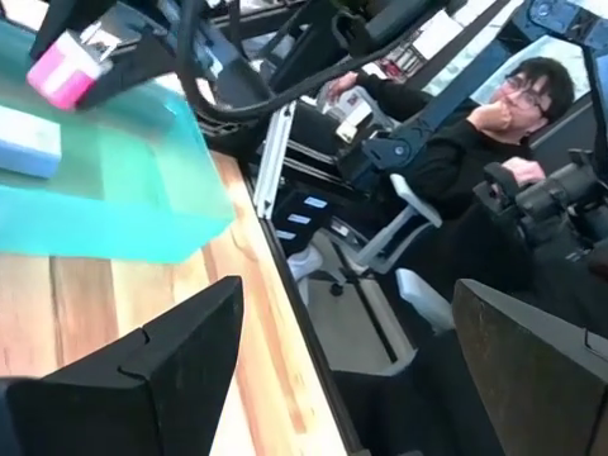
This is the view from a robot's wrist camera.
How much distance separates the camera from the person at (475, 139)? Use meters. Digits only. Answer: 1.43
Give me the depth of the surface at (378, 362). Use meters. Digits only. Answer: 2.16
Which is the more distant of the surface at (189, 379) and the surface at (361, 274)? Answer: surface at (361, 274)
